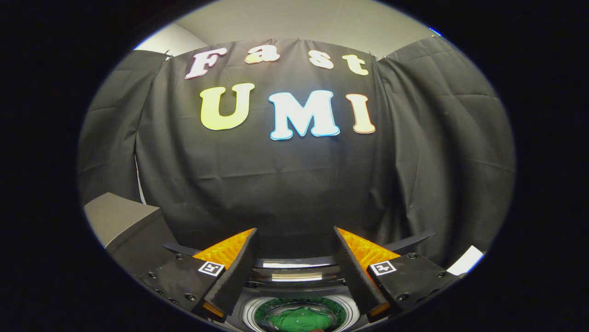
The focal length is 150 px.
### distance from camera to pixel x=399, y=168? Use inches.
26.5 inches

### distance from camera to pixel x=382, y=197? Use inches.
32.5 inches

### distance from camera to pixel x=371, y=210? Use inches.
33.9 inches

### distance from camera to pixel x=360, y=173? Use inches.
31.0 inches

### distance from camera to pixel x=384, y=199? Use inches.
32.3 inches

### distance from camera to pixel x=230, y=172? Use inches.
27.3 inches

